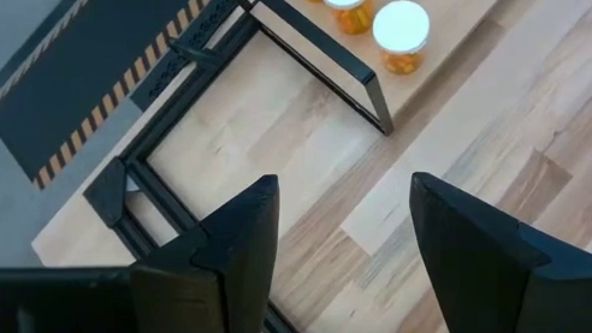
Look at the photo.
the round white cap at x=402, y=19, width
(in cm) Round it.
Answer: I'd estimate 4 cm.
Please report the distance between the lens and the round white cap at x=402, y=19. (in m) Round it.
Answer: Roughly 0.32 m from the viewpoint.
